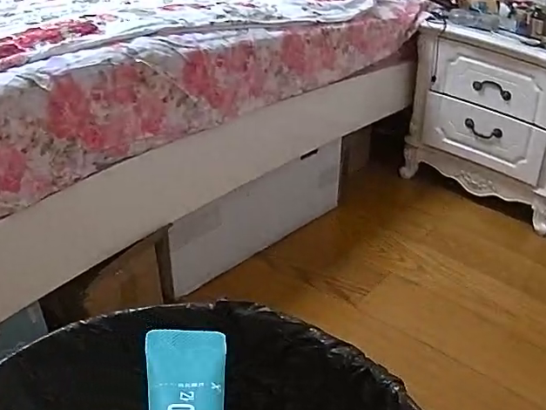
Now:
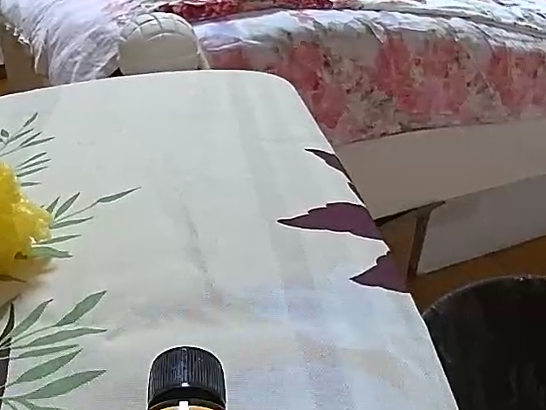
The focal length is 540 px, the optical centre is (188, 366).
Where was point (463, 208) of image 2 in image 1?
[203, 221]
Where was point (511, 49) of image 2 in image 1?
[208, 50]
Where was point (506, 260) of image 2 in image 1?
[271, 257]
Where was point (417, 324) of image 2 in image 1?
out of view
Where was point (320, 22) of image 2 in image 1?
out of view
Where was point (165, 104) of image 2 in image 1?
out of view
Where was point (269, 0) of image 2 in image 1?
out of view
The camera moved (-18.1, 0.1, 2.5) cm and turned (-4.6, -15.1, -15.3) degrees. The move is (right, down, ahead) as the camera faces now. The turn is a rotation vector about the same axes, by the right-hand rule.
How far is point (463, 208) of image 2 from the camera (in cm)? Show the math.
Match in image 1: (203, 221)
Lens distortion: too large to triangulate
Estimated depth ≈ 102.2 cm
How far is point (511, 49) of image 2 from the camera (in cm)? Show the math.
Match in image 1: (208, 50)
Lens distortion: too large to triangulate
Estimated depth ≈ 71.0 cm
